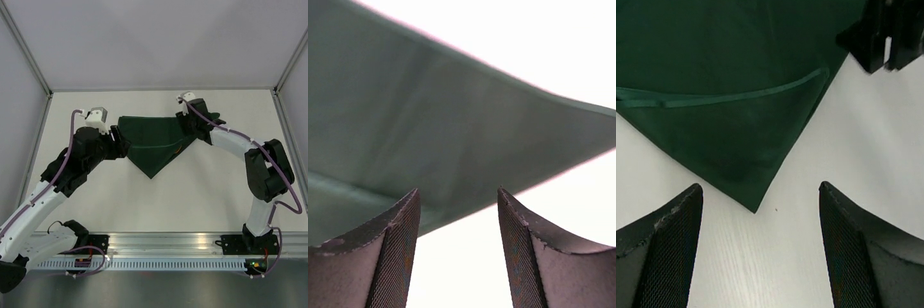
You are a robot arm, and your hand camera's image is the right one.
Operator: How much space is there between your fingertips and the napkin at (715,55) in centimeters? Digits only.
Robot: 33.2
